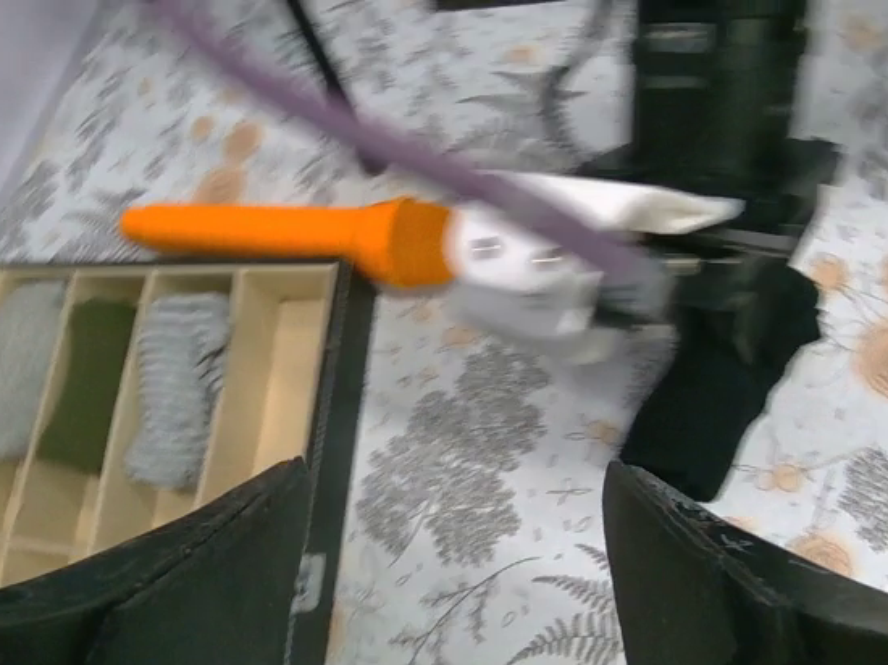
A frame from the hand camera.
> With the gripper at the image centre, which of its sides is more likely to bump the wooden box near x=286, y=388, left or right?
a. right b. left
b. left
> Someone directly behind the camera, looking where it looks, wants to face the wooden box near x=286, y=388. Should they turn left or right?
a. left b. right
a. left
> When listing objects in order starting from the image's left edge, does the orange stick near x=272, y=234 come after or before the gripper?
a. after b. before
b. before
